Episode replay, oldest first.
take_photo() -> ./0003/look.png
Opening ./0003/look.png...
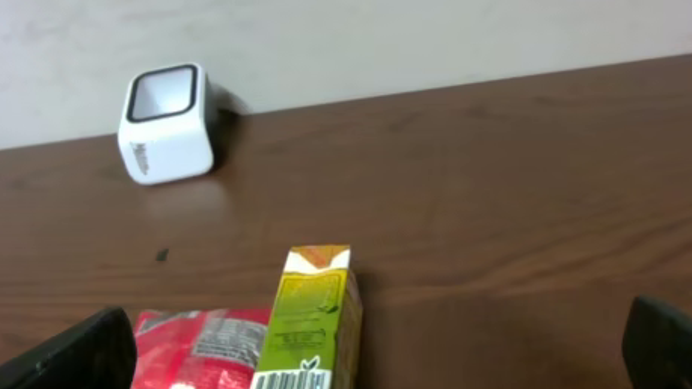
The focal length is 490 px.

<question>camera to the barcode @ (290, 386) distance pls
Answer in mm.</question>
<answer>Around 222 mm.</answer>
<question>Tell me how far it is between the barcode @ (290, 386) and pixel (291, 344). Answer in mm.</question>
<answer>Around 24 mm.</answer>
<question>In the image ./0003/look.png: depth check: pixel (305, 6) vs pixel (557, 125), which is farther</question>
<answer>Pixel (305, 6).</answer>
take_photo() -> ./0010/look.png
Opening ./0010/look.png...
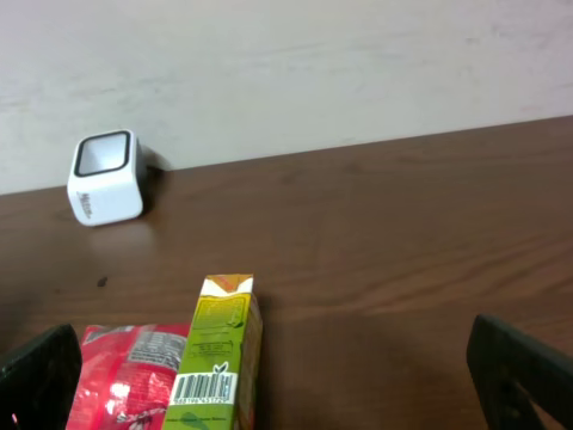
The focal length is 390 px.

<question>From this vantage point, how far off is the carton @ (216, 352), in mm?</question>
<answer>Around 233 mm.</answer>
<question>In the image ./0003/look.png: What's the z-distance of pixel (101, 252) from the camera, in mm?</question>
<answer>Around 436 mm.</answer>
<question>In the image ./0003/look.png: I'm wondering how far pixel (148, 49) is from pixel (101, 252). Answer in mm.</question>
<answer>Around 276 mm.</answer>
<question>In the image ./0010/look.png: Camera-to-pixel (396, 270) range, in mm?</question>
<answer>Around 360 mm.</answer>
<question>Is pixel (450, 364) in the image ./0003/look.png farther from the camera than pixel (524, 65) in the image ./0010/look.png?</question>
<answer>Nope.</answer>
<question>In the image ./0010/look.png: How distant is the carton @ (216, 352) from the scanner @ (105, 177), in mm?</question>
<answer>Around 332 mm.</answer>
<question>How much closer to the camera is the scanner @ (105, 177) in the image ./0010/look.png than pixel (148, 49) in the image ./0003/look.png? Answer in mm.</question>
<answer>118 mm.</answer>
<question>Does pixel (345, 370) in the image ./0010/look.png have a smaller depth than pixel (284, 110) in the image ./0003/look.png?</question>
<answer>Yep.</answer>
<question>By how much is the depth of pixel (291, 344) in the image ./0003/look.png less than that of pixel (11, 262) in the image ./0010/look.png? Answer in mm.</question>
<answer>208 mm.</answer>
